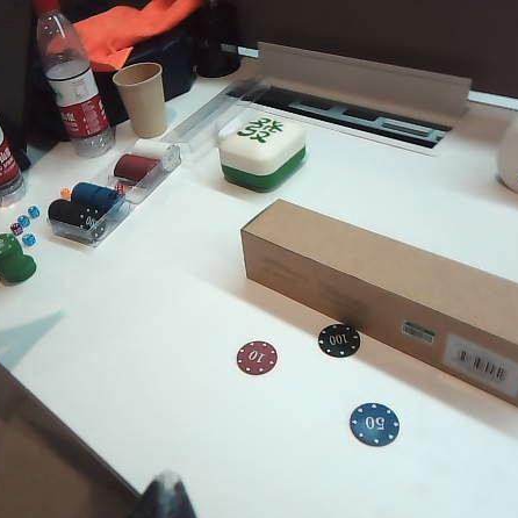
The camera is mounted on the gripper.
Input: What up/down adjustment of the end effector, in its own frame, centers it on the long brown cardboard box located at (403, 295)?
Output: down: 16.2 cm
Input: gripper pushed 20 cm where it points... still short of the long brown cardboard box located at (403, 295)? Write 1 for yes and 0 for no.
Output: 1
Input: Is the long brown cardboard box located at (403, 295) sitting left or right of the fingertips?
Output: right
